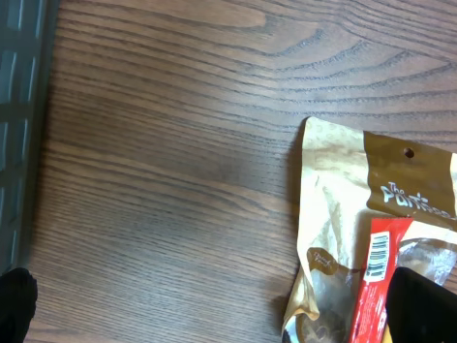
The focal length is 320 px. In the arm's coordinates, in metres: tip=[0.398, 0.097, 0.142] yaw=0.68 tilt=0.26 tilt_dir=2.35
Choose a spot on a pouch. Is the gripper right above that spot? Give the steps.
Pouch: pixel (397, 204)
Going straight down, the gripper lands at: (209, 180)
Offset right in the image ≈ 0.122 m
Offset up in the image ≈ -0.005 m
Image right, in the arm's axes = (cos(yaw), sin(yaw)) = (cos(0.68), sin(0.68)) = (0.778, 0.629)
Image up, in the arm's axes = (-sin(yaw), cos(yaw)) = (-0.629, 0.778)
Move = offset right × image right + offset up × image up = 0.122 × (0.778, 0.629) + (-0.005) × (-0.629, 0.778) = (0.098, 0.073) m
New position = tip + move = (0.398, 0.097) + (0.098, 0.073) = (0.496, 0.170) m
Length of the move = √(0.098² + 0.073²) = 0.122 m
Lined up (within 0.02 m)? 0.122 ≥ 0.02, so no
